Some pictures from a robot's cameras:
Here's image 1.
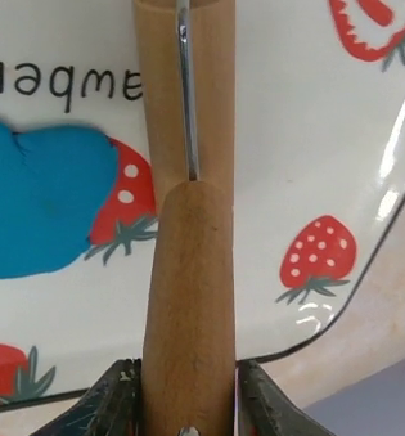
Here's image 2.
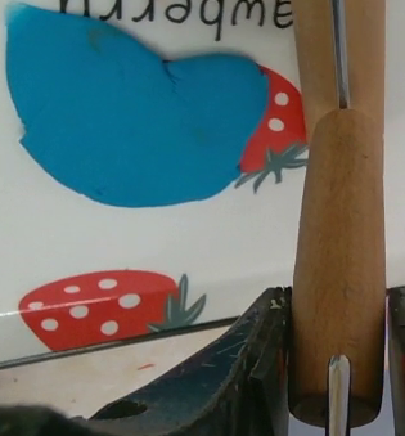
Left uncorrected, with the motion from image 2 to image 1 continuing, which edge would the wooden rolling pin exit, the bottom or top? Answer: bottom
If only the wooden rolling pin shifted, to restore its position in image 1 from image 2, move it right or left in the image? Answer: left
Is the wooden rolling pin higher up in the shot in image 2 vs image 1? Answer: yes
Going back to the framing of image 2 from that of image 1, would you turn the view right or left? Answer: left
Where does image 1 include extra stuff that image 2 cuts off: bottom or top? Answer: top
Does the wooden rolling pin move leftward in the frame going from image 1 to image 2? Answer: no
